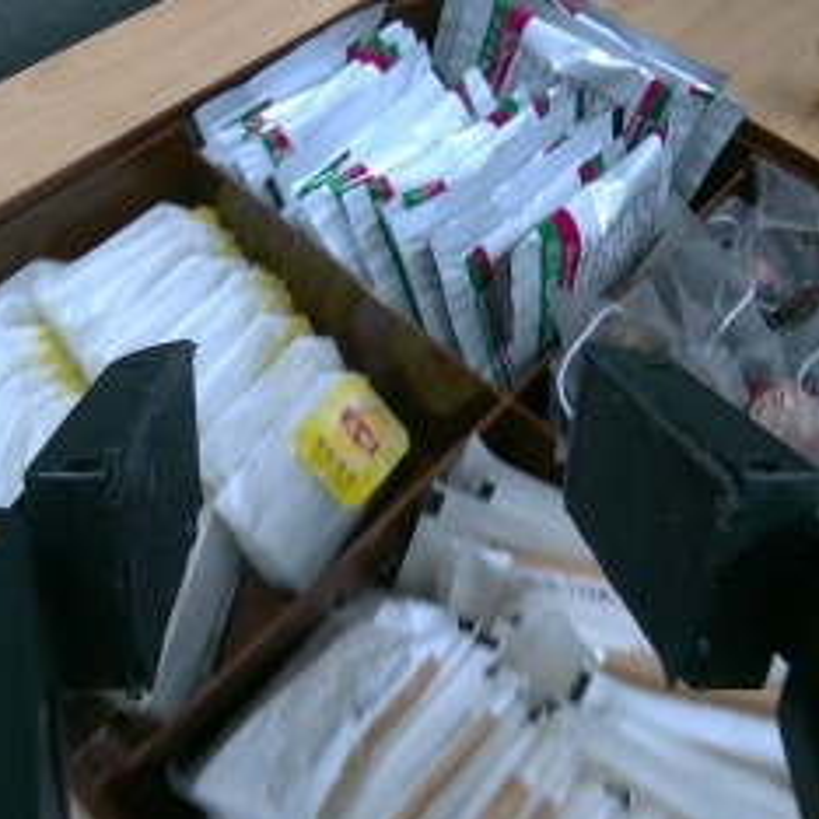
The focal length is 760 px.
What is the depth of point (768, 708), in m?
0.15
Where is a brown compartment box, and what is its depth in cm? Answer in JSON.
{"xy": [61, 218], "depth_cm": 21.2}
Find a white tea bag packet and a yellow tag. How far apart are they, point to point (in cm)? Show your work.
White tea bag packet: pixel (299, 491), depth ≈ 20.1 cm
Yellow tag: pixel (351, 432), depth ≈ 21.2 cm
Offset in the image plane ≈ 2.1 cm
Depth offset = 21.2 − 20.1 = 1.1 cm
Total distance = √(offset in the image plane² + depth offset²) = √(2.1² + 1.1²) = 2.4 cm
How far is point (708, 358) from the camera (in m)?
0.19
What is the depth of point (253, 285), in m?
0.22
